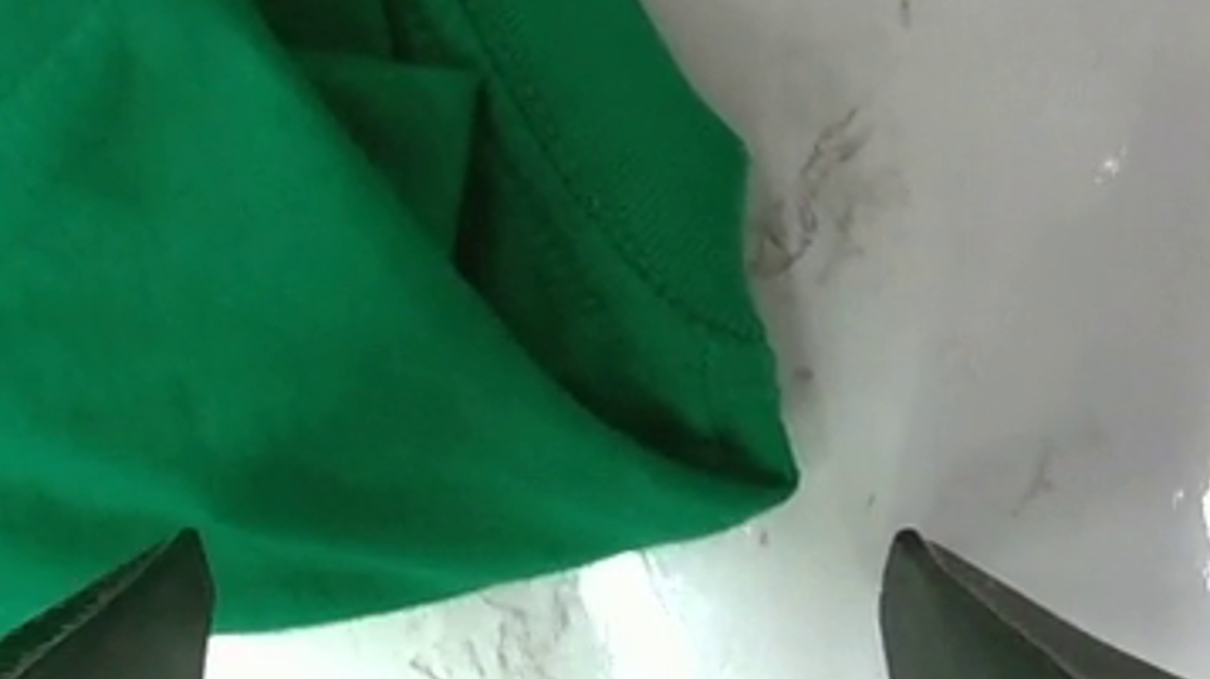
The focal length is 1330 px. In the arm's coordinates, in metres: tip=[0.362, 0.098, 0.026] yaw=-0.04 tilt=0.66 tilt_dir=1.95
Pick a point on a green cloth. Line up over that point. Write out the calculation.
Green cloth: at (86, 103)
Where the gripper would land: (563, 548)
Gap right in the image ~ -0.058 m
Gap up in the image ~ 0.051 m
Image right, in the arm's axes = (cos(yaw), sin(yaw)) = (cos(-0.04), sin(-0.04)) = (0.999, -0.040)
Image up, in the arm's axes = (-sin(yaw), cos(yaw)) = (0.040, 0.999)
Move = gap right * image right + gap up * image up = -0.058 * (0.999, -0.040) + 0.051 * (0.040, 0.999) = (-0.056, 0.053) m
Target = tip + move = (0.362, 0.098) + (-0.056, 0.053) = (0.306, 0.151) m
Distance to move = sqrt((-0.056)**2 + 0.053**2) = 0.077 m
Lined up already (within 0.02 m)? 0.077 >= 0.02, so no
